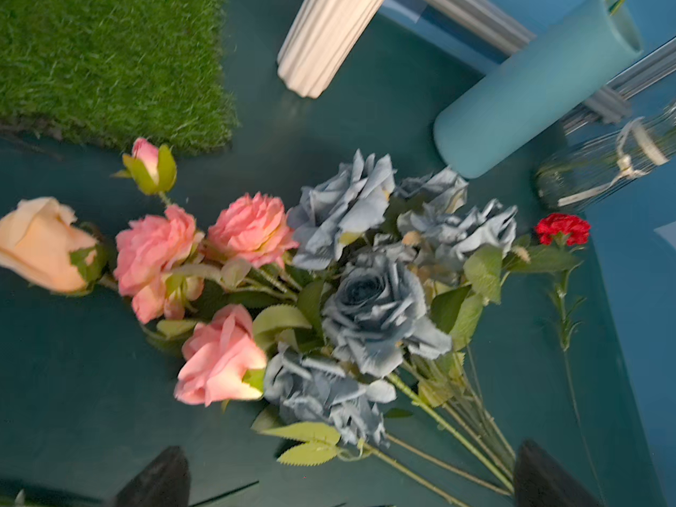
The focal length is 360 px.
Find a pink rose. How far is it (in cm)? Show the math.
Position in the image: (223, 352)
Edge pixels: (183, 350), (266, 362)
Size in the image = √((266 - 183)² + (362 - 350)²) = 84 px
True size ≈ 5.5 cm
Depth = focal length · true size / size in the image = 360 · 5.5 / 84 = 23.6 cm
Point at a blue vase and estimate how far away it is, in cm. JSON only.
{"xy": [591, 44], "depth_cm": 32.8}
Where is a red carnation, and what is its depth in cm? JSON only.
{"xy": [566, 225], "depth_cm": 50.8}
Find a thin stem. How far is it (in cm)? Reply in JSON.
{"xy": [420, 453], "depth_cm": 33.3}
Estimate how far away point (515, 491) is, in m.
0.092
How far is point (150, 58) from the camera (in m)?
0.295
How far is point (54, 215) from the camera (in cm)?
21.0
